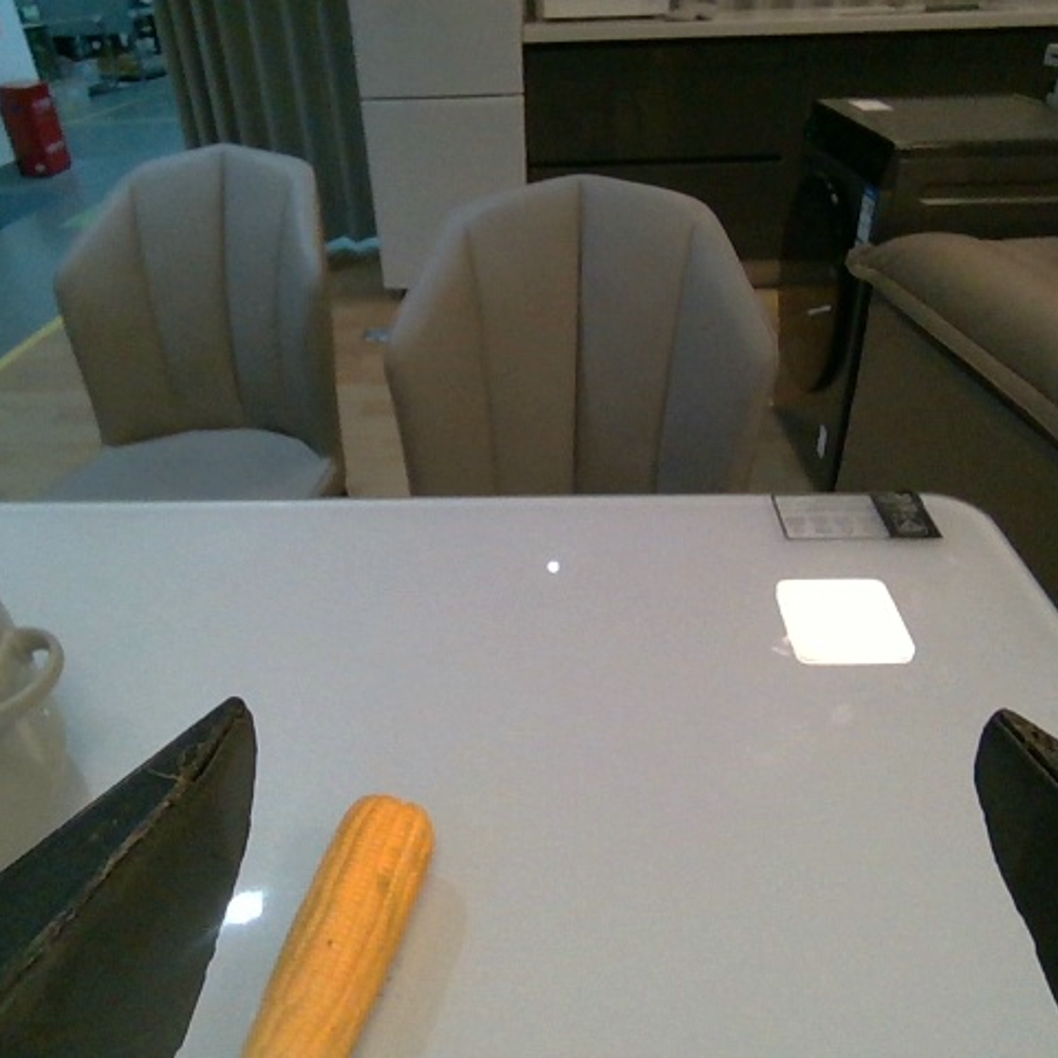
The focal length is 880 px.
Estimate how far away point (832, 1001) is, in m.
0.428
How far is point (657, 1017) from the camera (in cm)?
41.9
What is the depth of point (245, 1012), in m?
0.414
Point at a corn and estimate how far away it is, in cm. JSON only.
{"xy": [344, 920], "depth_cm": 40.0}
